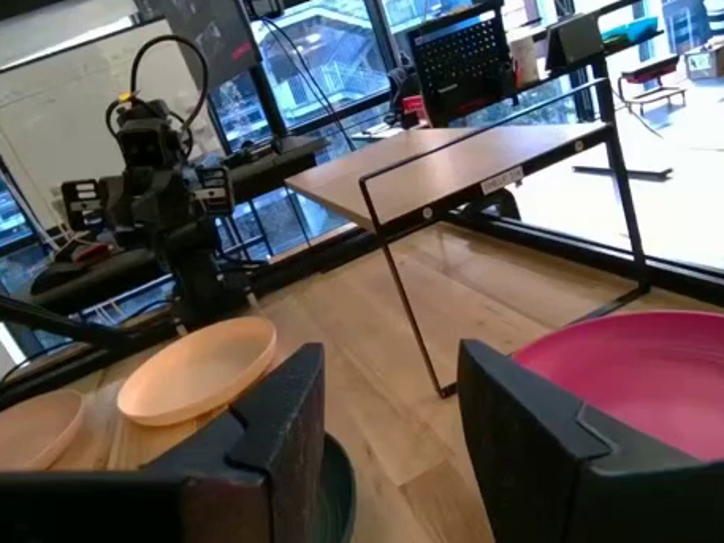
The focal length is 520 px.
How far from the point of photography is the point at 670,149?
3.348 metres

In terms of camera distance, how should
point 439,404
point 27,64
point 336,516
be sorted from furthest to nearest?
point 27,64 > point 439,404 > point 336,516

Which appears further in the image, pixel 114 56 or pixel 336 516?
pixel 114 56

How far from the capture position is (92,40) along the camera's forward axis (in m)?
2.873

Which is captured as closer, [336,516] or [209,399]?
[336,516]

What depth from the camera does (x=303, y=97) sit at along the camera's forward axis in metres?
3.784

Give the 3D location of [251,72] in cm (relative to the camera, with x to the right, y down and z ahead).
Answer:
(-24.0, -42.9, 110.1)

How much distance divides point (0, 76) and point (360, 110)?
2.291m

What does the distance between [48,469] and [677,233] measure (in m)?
2.560

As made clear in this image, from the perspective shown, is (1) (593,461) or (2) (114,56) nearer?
(1) (593,461)

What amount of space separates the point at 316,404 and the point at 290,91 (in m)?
3.937

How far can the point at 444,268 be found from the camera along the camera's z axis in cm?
62.6

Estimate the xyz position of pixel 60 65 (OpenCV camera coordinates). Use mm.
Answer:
(-1713, -1170, 2851)

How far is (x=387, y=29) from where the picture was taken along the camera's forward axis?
3805mm

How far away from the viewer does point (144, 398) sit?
0.562 metres

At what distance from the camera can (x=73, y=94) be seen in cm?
289.8

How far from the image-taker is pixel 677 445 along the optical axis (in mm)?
287

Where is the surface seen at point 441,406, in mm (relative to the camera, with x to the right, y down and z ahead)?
(60, 102, 392)

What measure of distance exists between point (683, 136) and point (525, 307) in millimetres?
3681

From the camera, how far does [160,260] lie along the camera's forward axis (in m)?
0.706

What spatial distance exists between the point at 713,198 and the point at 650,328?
8.754 ft

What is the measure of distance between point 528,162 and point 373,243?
0.433 metres

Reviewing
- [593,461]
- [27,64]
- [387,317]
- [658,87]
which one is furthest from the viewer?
[658,87]
